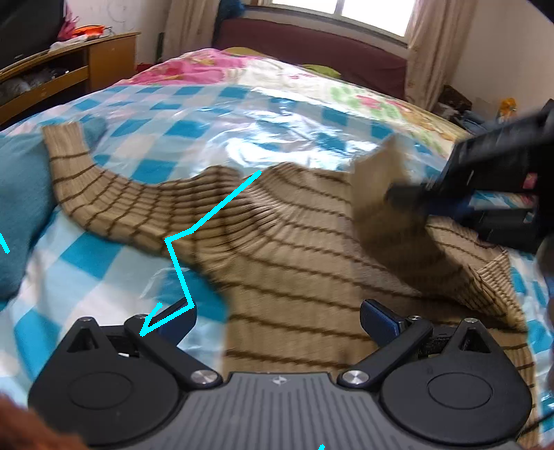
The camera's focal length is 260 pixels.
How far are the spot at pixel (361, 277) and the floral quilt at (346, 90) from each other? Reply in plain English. The actual distance between the spot at pixel (361, 277) and the floral quilt at (346, 90) is close to 36 in.
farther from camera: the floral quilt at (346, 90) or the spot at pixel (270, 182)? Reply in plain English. Of the floral quilt at (346, 90) and the spot at pixel (270, 182), the one with the larger depth is the floral quilt at (346, 90).
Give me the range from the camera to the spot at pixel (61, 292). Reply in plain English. In this image, the depth of the spot at pixel (61, 292) is roughly 6 in.
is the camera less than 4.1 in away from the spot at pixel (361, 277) no
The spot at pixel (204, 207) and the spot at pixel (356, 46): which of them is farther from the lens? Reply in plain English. Of the pair the spot at pixel (204, 207) and the spot at pixel (356, 46), the one farther out is the spot at pixel (356, 46).
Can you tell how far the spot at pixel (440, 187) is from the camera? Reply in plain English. The spot at pixel (440, 187) has a depth from the camera of 5 in.
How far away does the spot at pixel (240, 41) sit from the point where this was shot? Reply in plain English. Relative to the camera, the spot at pixel (240, 41) sits at a depth of 68 in.
